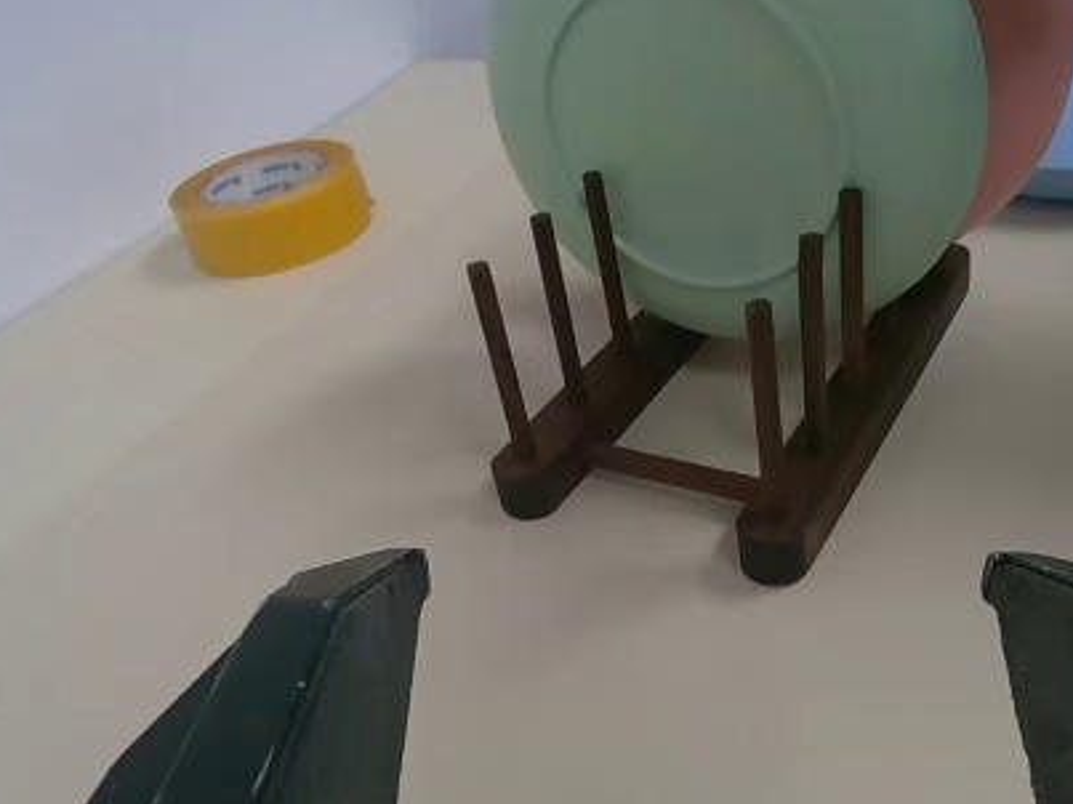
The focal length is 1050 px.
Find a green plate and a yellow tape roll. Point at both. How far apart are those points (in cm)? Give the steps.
Green plate: at (733, 75), depth ≈ 31.6 cm
Yellow tape roll: at (272, 206), depth ≈ 54.8 cm
Difference across the image ≈ 21.9 cm
Depth difference = 54.8 - 31.6 = 23.2 cm
Total distance = √(difference across the image² + depth difference²) = √(21.9² + 23.2²) = 31.9 cm
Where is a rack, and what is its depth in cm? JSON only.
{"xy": [717, 398], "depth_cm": 41.0}
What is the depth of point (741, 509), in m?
0.36
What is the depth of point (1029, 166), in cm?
37.6
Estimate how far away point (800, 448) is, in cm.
34.2
